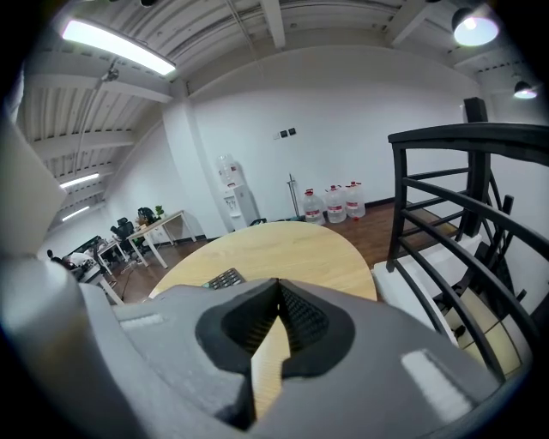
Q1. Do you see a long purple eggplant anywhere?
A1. no

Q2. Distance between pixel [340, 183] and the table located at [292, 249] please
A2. around 1.7 metres

